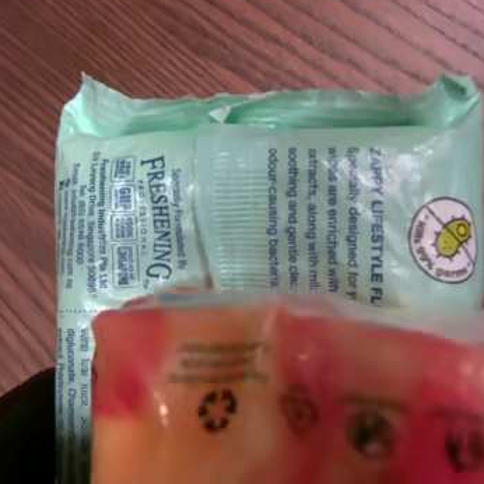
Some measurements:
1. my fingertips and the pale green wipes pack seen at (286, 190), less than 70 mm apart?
yep
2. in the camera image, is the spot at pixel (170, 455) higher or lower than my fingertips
lower
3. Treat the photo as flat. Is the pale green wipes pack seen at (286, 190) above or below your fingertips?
above
